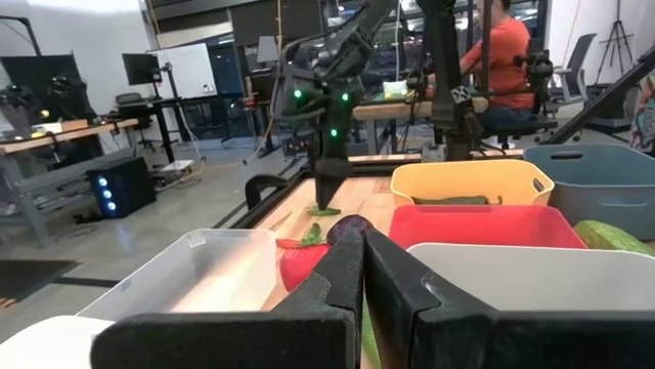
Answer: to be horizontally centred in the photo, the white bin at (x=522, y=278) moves left.
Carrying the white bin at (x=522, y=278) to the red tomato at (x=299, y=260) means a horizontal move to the left in the frame.
